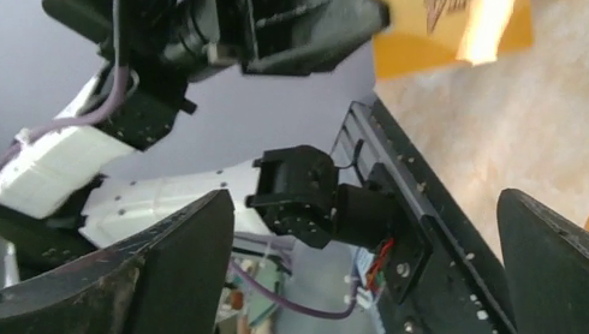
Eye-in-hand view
1. Guess how far pixel (221, 145) is from the lens. (Unit: cm) Round it. Answer in JSON.
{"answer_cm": 85}
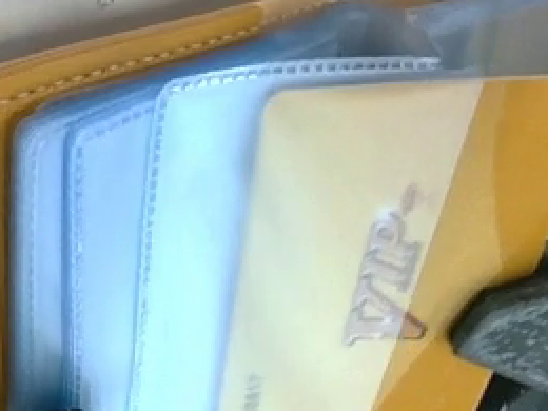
2. Guess how far pixel (76, 253) is from the lens. (Unit: cm) Round it. Answer in JSON.
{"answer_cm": 12}
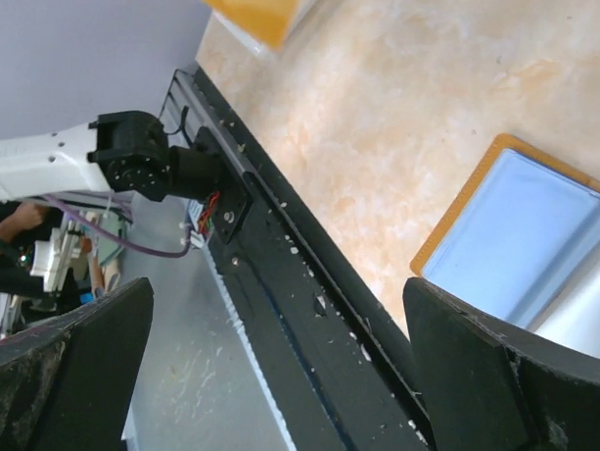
3. Guess how far pixel (114, 27) is from the lens. (Unit: cm) Round it. Answer in JSON.
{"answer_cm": 67}
